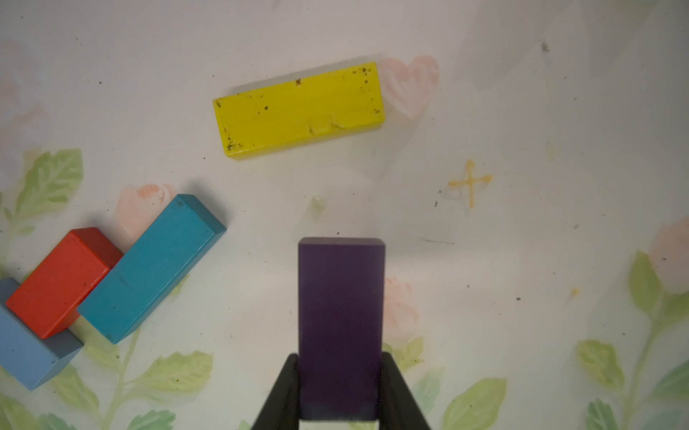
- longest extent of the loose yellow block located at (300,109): 3.5 inches
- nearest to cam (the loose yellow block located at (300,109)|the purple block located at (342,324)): The purple block
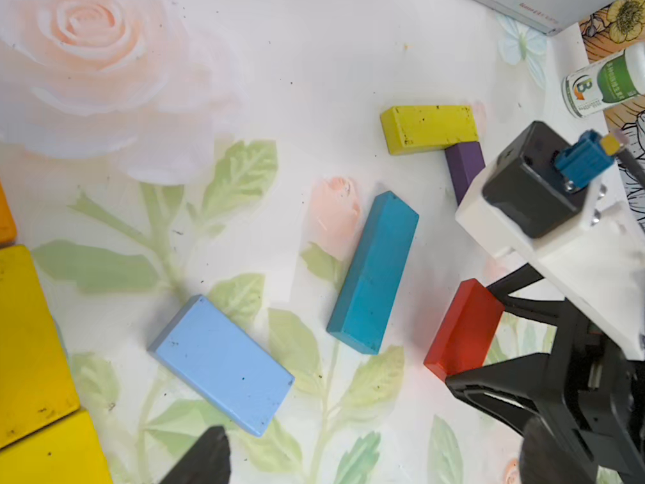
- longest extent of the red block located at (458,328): 2.4 inches
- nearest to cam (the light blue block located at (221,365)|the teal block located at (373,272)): The light blue block
